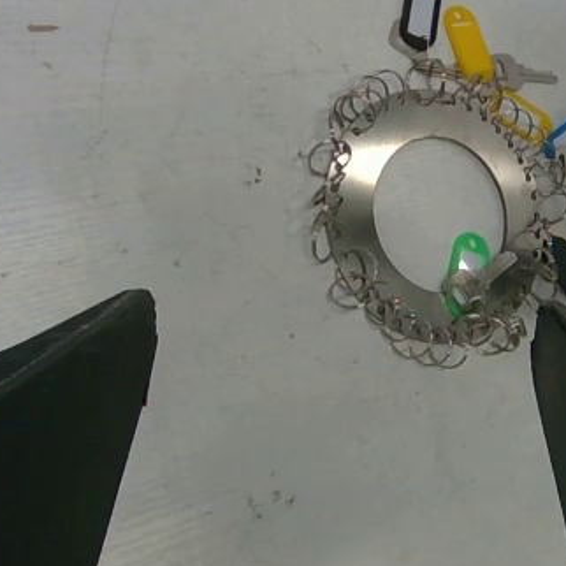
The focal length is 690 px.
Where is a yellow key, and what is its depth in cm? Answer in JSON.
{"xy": [470, 51], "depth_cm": 40.0}
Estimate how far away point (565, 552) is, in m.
0.380
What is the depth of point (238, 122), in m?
0.332
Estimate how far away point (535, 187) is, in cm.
41.1
